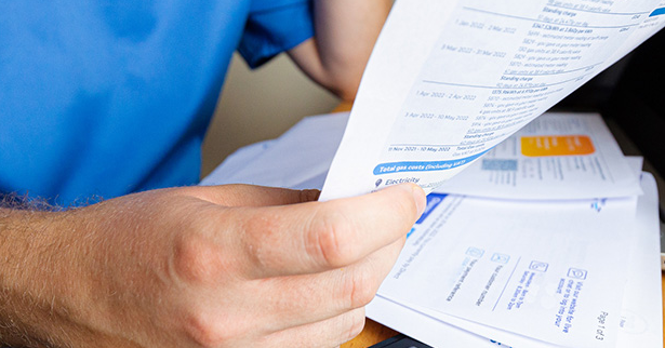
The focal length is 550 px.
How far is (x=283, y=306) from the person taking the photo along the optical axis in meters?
0.29

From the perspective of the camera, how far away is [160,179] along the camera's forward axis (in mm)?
749

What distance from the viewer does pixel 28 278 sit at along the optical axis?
0.33 metres

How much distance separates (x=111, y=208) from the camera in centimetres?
32

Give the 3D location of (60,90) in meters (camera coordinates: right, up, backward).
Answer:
(-0.29, 0.09, -0.62)

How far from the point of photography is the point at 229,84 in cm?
141

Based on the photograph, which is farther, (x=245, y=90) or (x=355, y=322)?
(x=245, y=90)

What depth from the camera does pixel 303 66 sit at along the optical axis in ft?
2.93

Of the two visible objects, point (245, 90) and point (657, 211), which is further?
point (245, 90)

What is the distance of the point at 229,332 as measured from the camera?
284 millimetres

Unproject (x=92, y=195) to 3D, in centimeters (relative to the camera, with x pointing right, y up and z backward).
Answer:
(-28, -2, -68)

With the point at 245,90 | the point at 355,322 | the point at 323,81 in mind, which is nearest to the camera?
the point at 355,322

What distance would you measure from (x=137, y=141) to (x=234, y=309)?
0.48 meters

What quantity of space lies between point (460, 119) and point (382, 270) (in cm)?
9

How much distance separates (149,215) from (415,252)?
0.62 feet

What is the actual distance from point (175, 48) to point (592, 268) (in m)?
0.55

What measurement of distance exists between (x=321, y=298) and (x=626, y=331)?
0.62 feet

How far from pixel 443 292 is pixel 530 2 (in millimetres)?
194

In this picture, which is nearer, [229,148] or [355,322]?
[355,322]

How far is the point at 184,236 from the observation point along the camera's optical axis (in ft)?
0.91

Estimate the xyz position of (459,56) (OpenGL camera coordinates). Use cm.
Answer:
(6, 5, -25)

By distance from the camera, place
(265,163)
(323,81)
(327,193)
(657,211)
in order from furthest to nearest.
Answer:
(323,81) → (265,163) → (657,211) → (327,193)

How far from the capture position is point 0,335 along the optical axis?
1.16 ft
